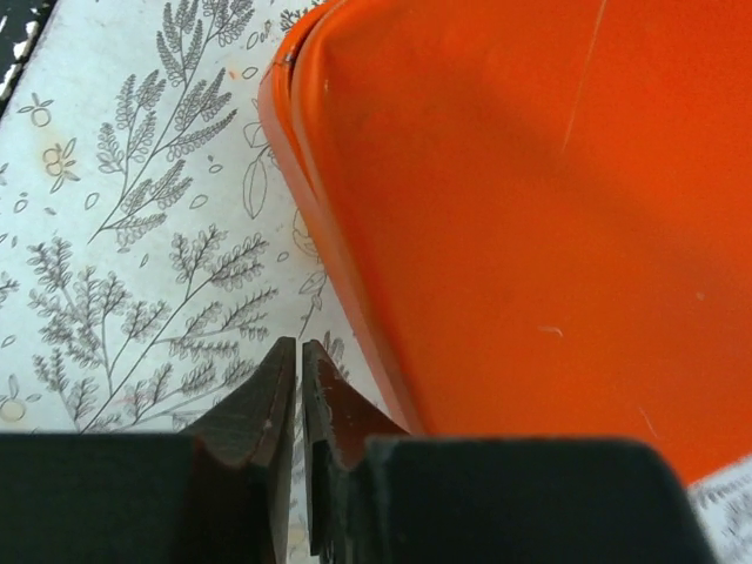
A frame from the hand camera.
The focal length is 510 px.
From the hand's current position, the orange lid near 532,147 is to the right.
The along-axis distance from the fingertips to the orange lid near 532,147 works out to 2.7 centimeters.
